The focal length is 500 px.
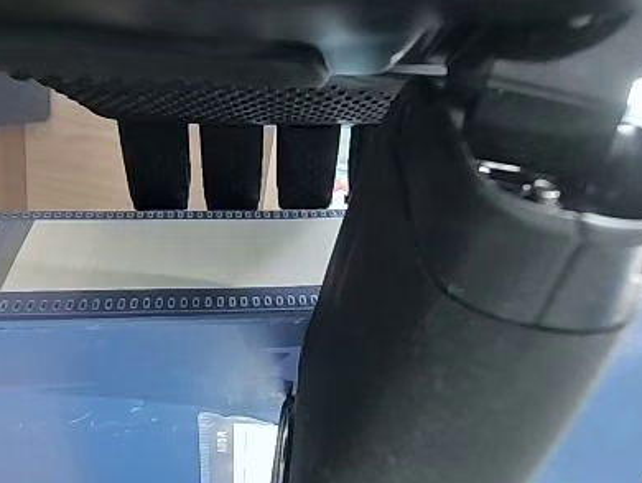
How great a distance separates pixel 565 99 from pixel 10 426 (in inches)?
4.86

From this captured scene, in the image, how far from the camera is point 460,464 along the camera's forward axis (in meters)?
0.072

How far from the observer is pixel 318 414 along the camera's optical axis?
77 mm

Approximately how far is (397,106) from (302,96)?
0.100 feet

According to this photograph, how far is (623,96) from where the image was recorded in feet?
0.195

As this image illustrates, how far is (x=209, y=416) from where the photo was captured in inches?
4.11

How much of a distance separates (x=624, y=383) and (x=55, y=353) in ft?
0.395

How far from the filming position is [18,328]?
9.2cm

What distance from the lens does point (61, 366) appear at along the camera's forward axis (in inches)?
3.88

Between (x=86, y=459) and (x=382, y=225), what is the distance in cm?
9.7

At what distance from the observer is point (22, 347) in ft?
0.310

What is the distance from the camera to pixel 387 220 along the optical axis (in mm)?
61

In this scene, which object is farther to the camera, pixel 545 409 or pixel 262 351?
pixel 262 351

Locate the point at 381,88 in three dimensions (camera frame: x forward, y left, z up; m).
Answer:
(0.085, -0.010, 0.026)

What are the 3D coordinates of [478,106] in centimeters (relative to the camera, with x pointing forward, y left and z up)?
(5.7, -1.8, 1.5)

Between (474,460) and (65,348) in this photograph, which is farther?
(65,348)

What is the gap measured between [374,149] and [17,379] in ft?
0.290

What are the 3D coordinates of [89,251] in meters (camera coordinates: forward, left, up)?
(0.100, 0.048, -0.002)

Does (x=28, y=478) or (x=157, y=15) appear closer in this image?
(x=157, y=15)

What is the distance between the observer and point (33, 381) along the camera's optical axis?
101 millimetres

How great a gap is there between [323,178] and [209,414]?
2.45 inches
